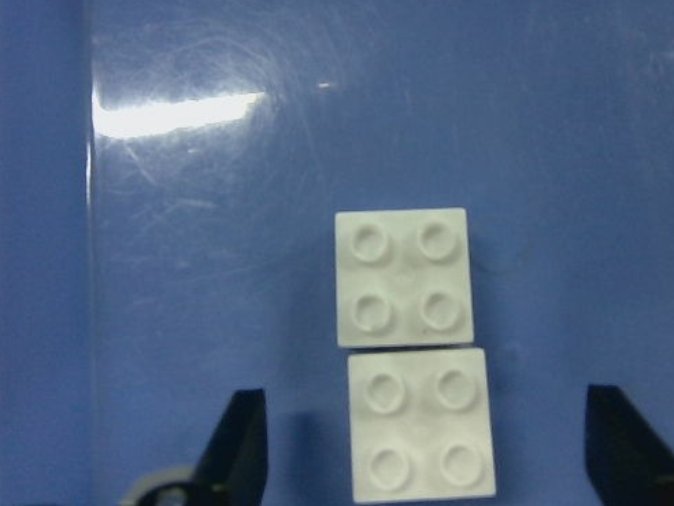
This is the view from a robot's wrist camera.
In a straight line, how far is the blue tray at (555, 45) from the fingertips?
The blue tray at (555, 45) sits 10.7 cm from the gripper's fingertips.
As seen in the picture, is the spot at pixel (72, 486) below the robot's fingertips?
Yes.
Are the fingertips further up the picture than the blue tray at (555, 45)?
No.
